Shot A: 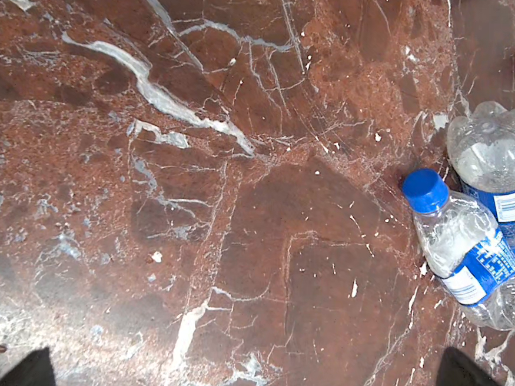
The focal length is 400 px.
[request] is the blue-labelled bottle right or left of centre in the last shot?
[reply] right
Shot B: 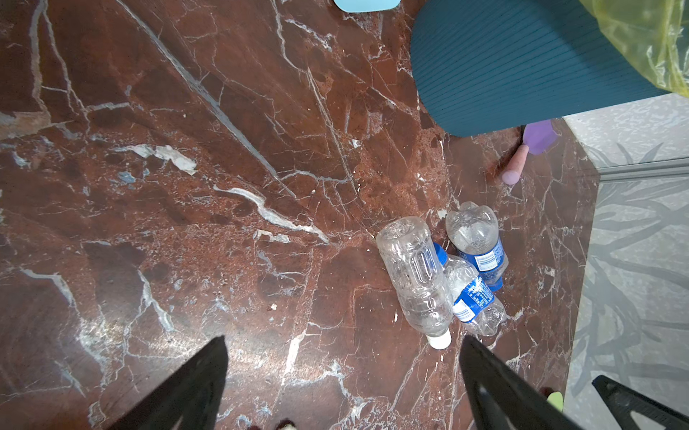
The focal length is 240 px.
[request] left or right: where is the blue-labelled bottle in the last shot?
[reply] right
